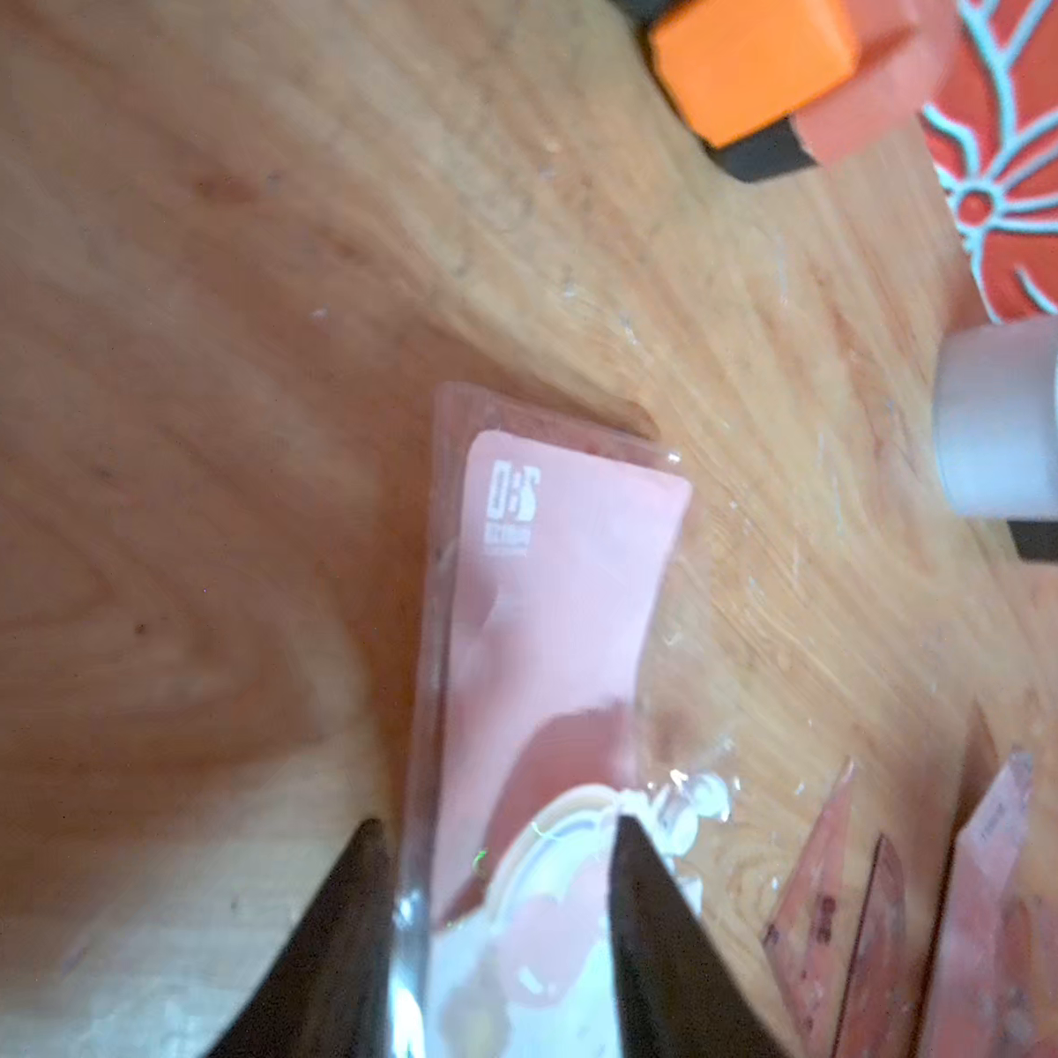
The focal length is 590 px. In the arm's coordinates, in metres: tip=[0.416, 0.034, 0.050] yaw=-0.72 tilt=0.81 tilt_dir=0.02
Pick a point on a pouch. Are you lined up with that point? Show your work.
Pouch: pixel (555, 622)
Spot straight below the gripper: (397, 783)
Offset right in the image ≈ 0.038 m
Offset up in the image ≈ 0.028 m
Image right, in the arm's axes = (cos(yaw), sin(yaw)) = (cos(-0.72), sin(-0.72)) = (0.752, -0.659)
Image up, in the arm's axes = (-sin(yaw), cos(yaw)) = (0.659, 0.752)
Move = offset right × image right + offset up × image up = 0.038 × (0.752, -0.659) + 0.028 × (0.659, 0.752) = (0.047, -0.004) m
New position = tip + move = (0.416, 0.034) + (0.047, -0.004) = (0.463, 0.030) m
Length of the move = √(0.047² + (-0.004)²) = 0.047 m
Lined up (within 0.02 m)? 0.047 ≥ 0.02, so no
